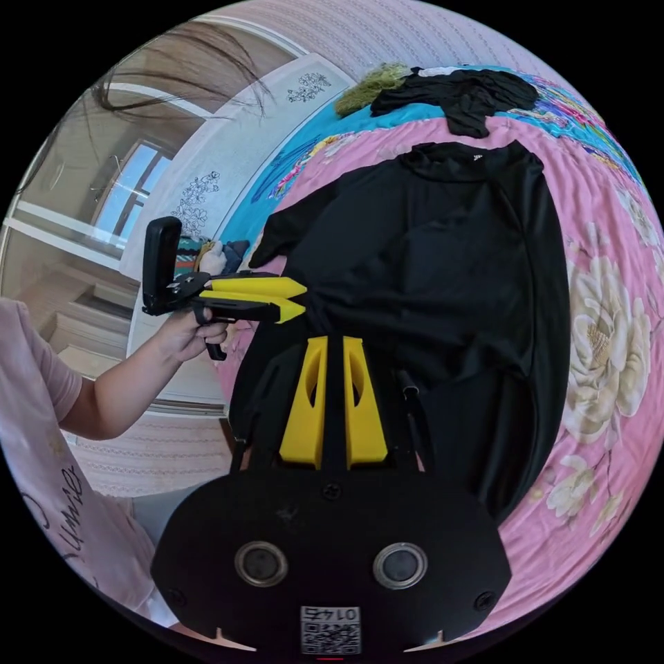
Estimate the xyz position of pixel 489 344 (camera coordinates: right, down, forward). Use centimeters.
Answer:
(15.6, 0.4, 15.6)

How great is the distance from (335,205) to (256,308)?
0.911 ft

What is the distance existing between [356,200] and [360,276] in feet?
0.515

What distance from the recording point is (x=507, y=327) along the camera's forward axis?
149 mm

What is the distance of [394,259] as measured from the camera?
238 mm

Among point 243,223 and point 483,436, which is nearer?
point 483,436

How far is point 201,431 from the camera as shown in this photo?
141.8 centimetres

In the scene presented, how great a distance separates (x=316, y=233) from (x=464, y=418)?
0.363m

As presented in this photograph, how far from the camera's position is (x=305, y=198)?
393 millimetres

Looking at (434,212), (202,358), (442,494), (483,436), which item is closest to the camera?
(442,494)

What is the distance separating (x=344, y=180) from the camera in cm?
30.4

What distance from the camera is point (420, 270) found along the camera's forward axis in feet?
0.708

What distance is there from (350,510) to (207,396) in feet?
6.480

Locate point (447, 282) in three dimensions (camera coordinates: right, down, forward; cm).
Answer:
(13.3, -6.7, 19.8)

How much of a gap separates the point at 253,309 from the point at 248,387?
0.251 meters

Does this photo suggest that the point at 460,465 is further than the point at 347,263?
No

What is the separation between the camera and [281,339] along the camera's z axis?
318 millimetres

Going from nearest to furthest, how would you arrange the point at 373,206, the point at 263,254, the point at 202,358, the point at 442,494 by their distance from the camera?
1. the point at 442,494
2. the point at 373,206
3. the point at 263,254
4. the point at 202,358

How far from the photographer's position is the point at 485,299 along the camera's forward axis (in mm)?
168

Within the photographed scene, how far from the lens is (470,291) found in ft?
0.590

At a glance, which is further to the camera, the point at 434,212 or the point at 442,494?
the point at 434,212

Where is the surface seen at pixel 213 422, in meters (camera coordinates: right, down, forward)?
(-1.182, 0.811, 1.592)

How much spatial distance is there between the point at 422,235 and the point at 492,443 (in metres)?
0.256
